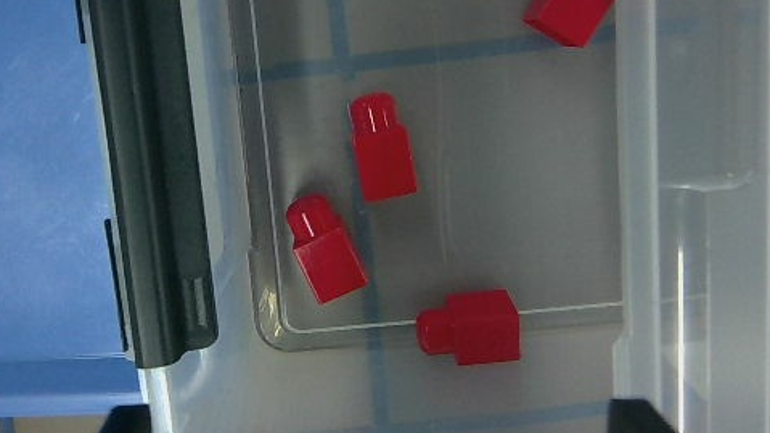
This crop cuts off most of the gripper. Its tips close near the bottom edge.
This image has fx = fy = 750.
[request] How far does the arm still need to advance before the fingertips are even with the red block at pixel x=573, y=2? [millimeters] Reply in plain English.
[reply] 251 mm or so.
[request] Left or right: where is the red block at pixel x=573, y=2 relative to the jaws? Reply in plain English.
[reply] Going by the photo, right.
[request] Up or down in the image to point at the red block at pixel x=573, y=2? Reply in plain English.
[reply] I'd say up.
